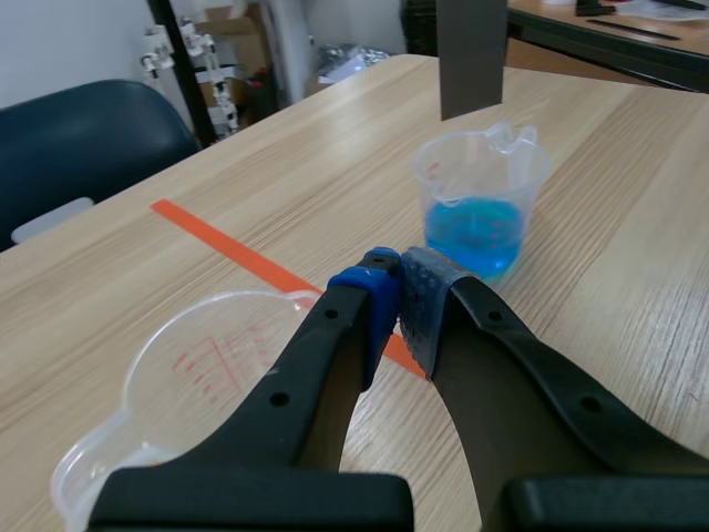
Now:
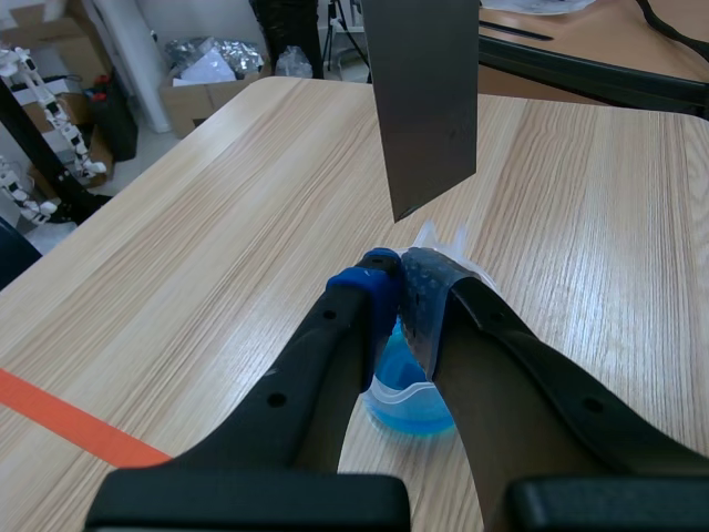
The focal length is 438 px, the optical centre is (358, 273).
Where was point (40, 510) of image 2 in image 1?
[185, 275]
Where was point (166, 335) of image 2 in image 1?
[286, 200]
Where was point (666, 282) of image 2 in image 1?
out of view
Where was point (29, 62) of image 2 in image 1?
[212, 47]
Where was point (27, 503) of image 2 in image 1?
[177, 271]
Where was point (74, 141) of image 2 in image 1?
[229, 116]
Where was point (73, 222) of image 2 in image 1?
hidden
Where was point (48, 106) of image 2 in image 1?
[217, 85]
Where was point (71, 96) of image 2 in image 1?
[235, 81]
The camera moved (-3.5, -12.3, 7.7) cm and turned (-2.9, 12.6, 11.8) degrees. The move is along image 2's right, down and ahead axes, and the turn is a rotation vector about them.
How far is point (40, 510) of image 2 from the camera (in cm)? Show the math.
Match in image 1: (185, 275)
Lens distortion: small
Without the rotation = (185, 275) rotated by (2.9, -12.6, -11.8) degrees = (64, 302)
Disparity in y = 302 − 510 = -208 px
Pixels from centre = 302 − 273 = 29 px
Depth = (focal length × move down − pixels from centre × move ahead) / disparity = (438 × (-12.3) − 29 × 7.7) / (-208) = (-5387.4 − 223.3) / (-208) = -5610.7 / (-208) = 27.0 cm
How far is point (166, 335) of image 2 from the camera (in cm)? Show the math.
Match in image 1: (286, 200)
Lens distortion: small
Without the rotation = (286, 200) rotated by (2.9, -12.6, -11.8) degrees = (164, 199)
Disparity in y = 199 − 335 = -136 px
Pixels from centre = 199 − 273 = -74 px
Depth = (focal length × move down − pixels from centre × move ahead) / disparity = (438 × (-12.3) − (-74) × 7.7) / (-136) = (-5387.4 − (-569.8)) / (-136) = -4817.6 / (-136) = 35.4 cm
